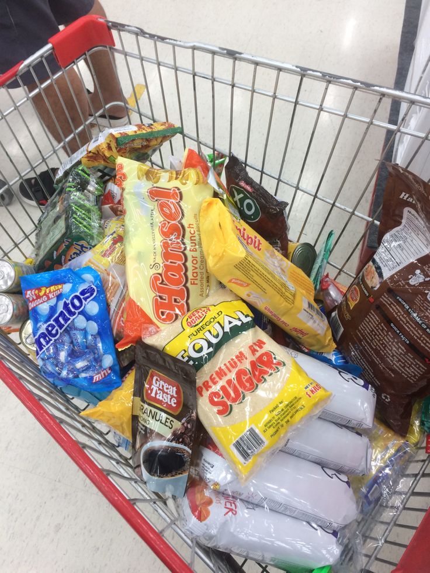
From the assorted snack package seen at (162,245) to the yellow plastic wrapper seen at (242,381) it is 22.0 centimeters.
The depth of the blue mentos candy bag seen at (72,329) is 79.3 centimeters.
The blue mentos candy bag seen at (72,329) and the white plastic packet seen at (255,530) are 35.8 centimeters apart.
